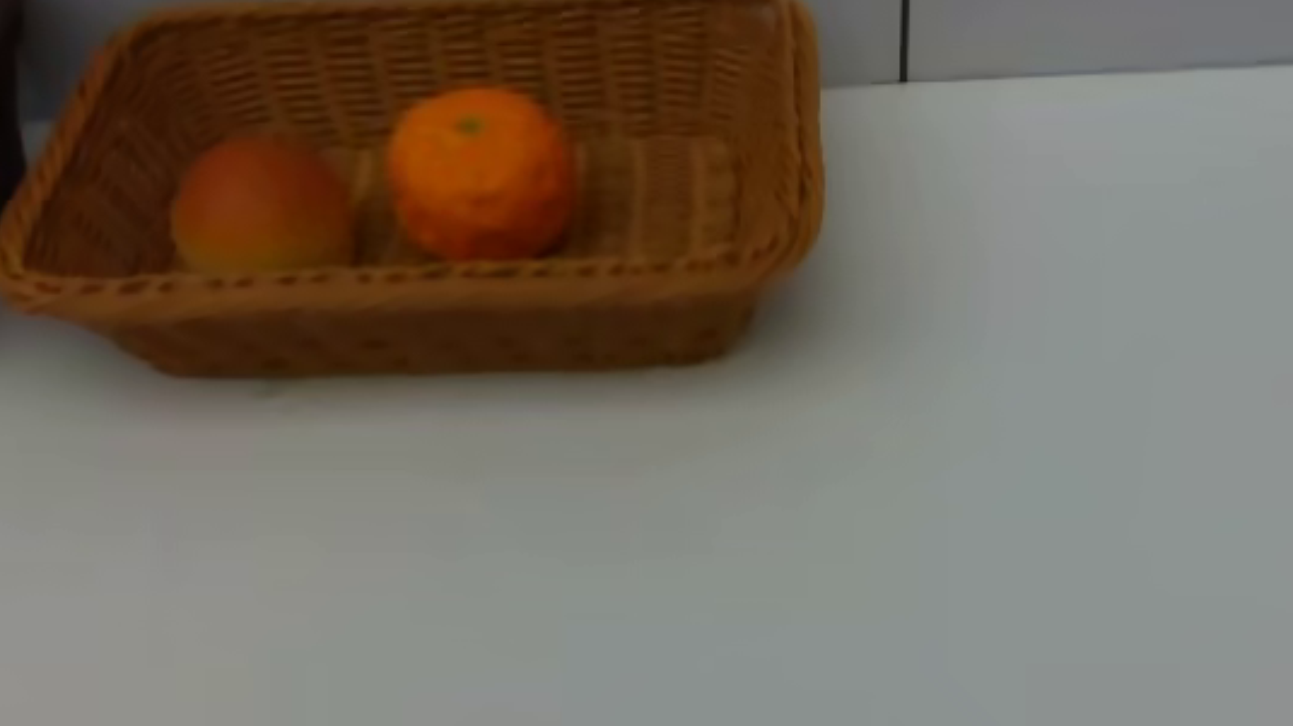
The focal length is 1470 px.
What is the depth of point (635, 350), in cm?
55.1
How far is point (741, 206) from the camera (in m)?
0.619
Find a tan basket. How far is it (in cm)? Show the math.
Location: (428, 312)
Endpoints: (11, 204), (821, 167)
Span in the image = sqrt((821 - 11)^2 + (204 - 167)^2) = 811 px
Actual span ≈ 30.4 cm
Depth = focal length * actual span / span in the image = 1470 * 30.4 / 811 = 55.1 cm
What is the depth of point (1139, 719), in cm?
44.2
